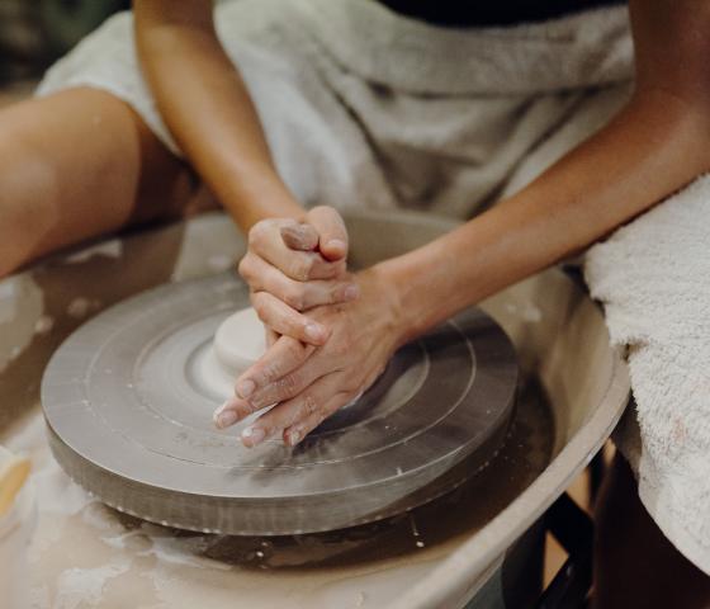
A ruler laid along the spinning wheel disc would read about 325 mm.
